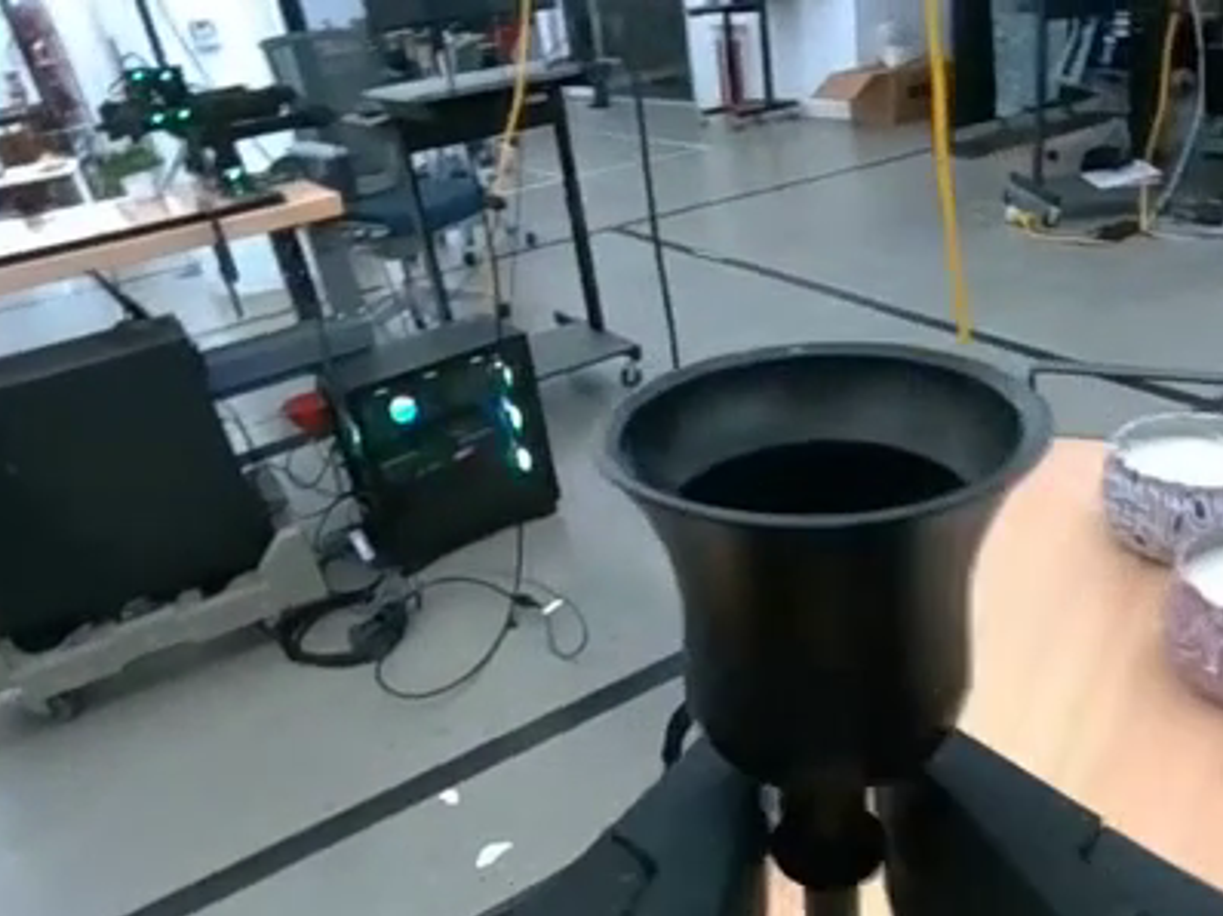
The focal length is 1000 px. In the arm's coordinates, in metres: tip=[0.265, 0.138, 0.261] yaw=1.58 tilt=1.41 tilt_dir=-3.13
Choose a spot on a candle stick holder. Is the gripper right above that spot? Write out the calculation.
Candle stick holder: pixel (812, 539)
Spot straight below the gripper: (809, 737)
Offset right in the picture ~ -0.001 m
Offset up in the picture ~ -0.022 m, after correcting for the viewing angle (in raw pixels, the point is above the landing spot)
Picture right, in the arm's axes = (cos(yaw), sin(yaw)) = (cos(1.58), sin(1.58)) = (-0.009, 1.000)
Picture up, in the arm's axes = (-sin(yaw), cos(yaw)) = (-1.000, -0.009)
Move = offset right * picture right + offset up * picture up = -0.001 * (-0.009, 1.000) + (-0.022) * (-1.000, -0.009) = (0.022, -0.001) m
Target = tip + move = (0.265, 0.138) + (0.022, -0.001) = (0.287, 0.137) m
Distance to move = sqrt(0.022**2 + (-0.001)**2) = 0.022 m
Lined up (within 0.02 m)? 0.022 >= 0.02, so no
